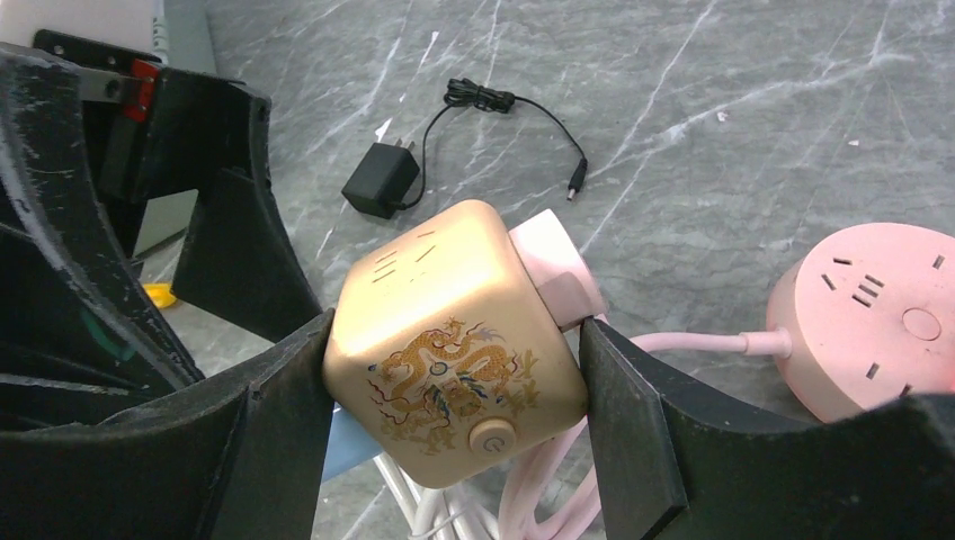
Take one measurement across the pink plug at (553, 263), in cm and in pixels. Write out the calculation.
Actual span: about 3.3 cm
Endpoints: (529, 220), (584, 317)
Span in pixels = sqrt((584 - 529)^2 + (317 - 220)^2) = 112 px
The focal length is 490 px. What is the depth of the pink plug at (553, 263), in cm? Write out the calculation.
Depth = focal length * actual span / span in pixels = 490 * 3.3 / 112 = 14.4 cm
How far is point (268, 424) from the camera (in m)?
0.092
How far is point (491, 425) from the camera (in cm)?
12.2
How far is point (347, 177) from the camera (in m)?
0.398
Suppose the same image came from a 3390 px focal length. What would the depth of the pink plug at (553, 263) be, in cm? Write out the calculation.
Depth = focal length * actual span / span in pixels = 3390 * 3.3 / 112 = 99.9 cm
